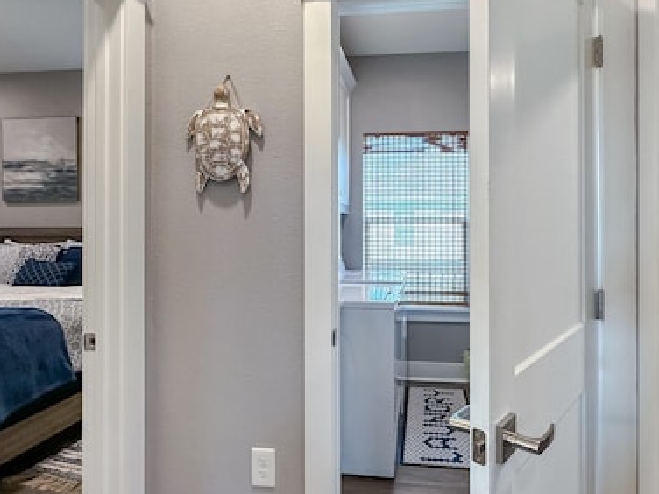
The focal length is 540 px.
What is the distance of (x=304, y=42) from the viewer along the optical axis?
5.51 feet

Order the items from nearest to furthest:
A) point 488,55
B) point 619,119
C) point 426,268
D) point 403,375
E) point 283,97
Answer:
point 488,55
point 619,119
point 283,97
point 403,375
point 426,268

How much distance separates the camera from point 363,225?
4417mm

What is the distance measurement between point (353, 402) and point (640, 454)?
147 centimetres

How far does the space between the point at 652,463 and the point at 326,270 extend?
3.43 feet

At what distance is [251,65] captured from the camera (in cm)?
174

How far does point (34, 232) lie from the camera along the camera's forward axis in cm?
500

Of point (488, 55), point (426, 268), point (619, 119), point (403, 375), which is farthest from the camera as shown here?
point (426, 268)

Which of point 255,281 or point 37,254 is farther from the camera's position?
point 37,254

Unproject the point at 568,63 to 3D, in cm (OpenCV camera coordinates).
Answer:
(60, -46, 129)

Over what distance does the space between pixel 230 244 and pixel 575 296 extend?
1059 mm

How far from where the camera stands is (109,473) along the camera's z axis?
5.51 feet

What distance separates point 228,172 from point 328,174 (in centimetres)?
32

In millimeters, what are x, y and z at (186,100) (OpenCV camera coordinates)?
(-469, -487, 1783)

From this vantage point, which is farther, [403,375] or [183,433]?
[403,375]

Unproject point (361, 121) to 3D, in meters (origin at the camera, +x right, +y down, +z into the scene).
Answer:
(0.28, -1.04, 4.38)

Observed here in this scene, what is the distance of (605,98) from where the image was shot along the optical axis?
4.78 ft

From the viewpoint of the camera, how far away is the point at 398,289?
3.21m

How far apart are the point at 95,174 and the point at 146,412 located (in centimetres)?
79

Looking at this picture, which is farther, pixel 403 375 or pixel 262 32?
pixel 403 375

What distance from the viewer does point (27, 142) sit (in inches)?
196

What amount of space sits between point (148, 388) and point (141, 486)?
11.8 inches

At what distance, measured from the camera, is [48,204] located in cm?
500
